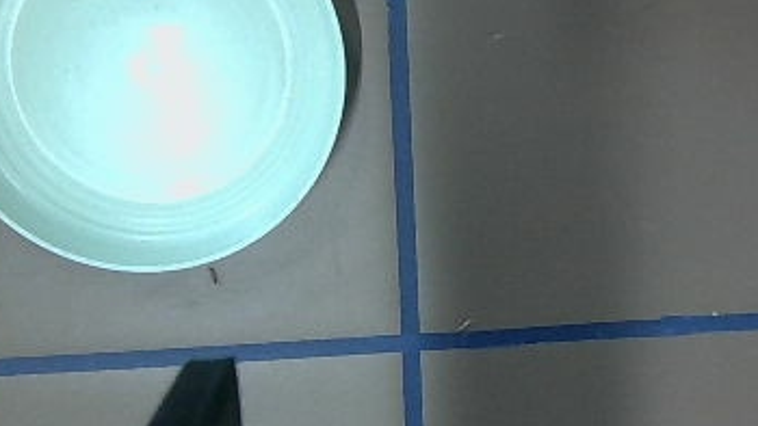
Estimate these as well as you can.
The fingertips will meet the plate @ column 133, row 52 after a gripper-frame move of 7.3 in to the left, 0.2 in up and 13.5 in forward.
